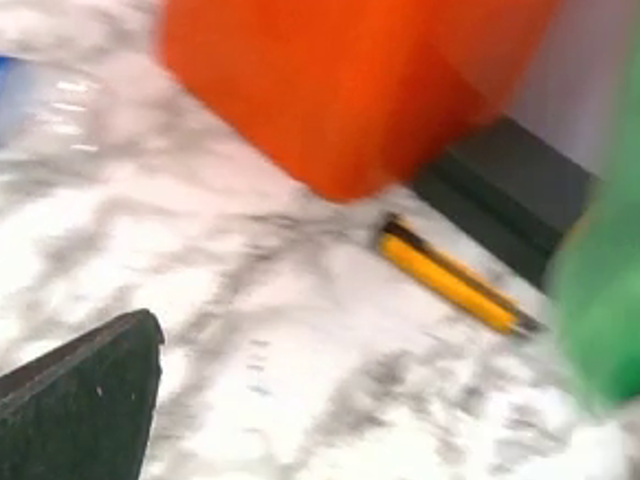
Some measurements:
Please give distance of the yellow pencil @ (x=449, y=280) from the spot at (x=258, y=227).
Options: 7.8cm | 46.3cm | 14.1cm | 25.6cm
14.1cm
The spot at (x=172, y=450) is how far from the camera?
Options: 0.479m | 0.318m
0.479m
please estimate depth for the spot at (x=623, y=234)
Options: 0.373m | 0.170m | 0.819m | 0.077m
0.170m
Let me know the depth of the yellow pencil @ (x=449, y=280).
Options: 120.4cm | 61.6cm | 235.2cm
61.6cm
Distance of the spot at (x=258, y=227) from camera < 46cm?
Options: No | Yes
No
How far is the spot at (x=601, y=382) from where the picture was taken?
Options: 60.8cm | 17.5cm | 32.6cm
17.5cm
